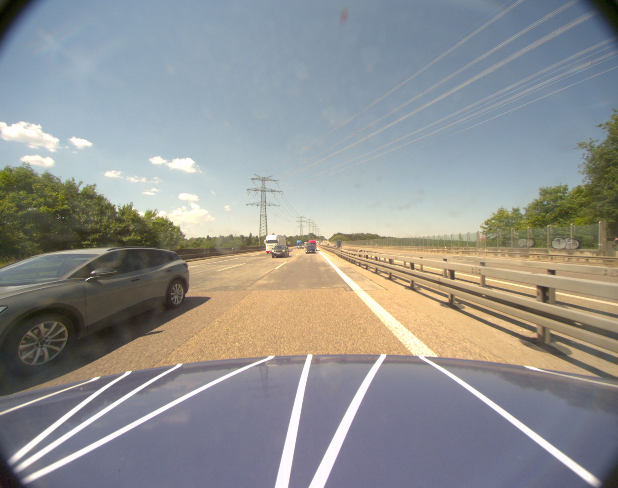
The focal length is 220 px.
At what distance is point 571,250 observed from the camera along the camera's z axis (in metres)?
20.8

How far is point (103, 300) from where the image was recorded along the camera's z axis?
12.0 feet

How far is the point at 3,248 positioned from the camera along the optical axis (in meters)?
15.5

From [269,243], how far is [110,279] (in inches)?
1616

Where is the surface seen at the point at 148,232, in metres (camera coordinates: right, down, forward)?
(-17.82, -1.54, 23.88)

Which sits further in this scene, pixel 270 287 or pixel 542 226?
pixel 542 226

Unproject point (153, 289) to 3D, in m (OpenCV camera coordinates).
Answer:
(-3.47, 0.96, 4.81)

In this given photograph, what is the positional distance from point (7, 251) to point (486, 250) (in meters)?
49.5

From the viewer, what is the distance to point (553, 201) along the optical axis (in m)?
25.0

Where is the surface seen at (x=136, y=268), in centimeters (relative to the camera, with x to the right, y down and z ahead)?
(-366, 48, 459)

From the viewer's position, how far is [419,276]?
9573 millimetres

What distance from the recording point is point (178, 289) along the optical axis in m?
5.68

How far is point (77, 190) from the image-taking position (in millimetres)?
21445

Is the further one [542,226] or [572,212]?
[542,226]

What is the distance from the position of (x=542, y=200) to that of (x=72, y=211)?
50247 millimetres

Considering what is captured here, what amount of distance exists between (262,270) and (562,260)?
28.5 meters

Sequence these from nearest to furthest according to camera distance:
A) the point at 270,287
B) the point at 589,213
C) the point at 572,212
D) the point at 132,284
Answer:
the point at 132,284, the point at 270,287, the point at 589,213, the point at 572,212

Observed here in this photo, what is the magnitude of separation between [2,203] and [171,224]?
48.7 feet

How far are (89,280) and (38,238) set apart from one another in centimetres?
2475

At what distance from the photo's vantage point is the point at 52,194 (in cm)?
1930

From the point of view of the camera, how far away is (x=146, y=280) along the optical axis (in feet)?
15.3

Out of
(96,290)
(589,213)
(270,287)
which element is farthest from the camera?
(589,213)

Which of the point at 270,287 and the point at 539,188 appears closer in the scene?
the point at 270,287
